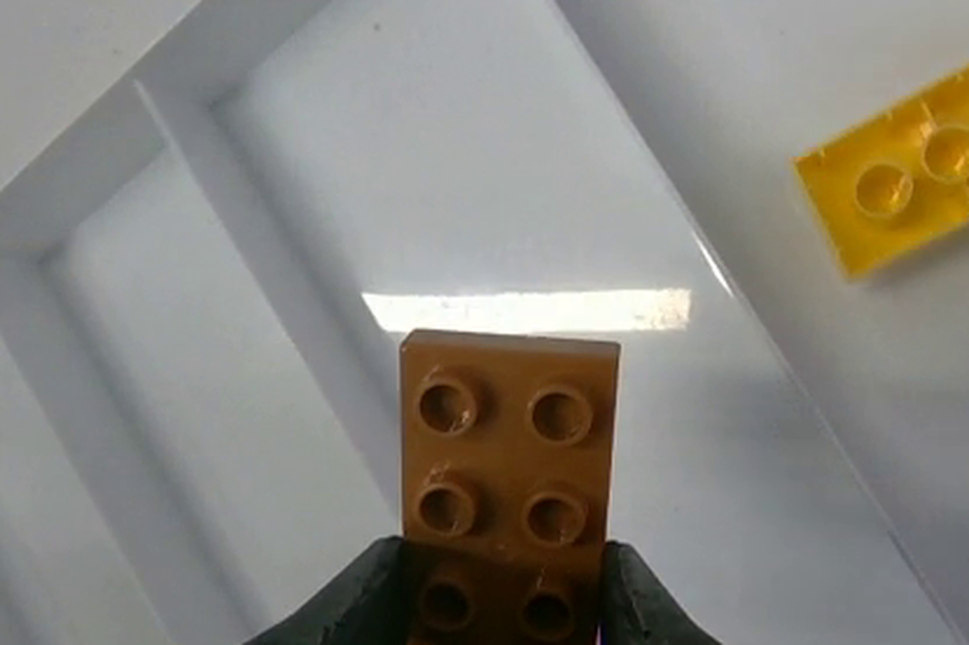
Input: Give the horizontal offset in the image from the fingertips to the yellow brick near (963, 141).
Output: right 98 mm
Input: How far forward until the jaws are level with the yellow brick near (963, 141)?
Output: 99 mm
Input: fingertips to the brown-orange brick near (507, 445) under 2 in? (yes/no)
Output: yes
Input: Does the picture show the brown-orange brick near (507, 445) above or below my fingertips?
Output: above
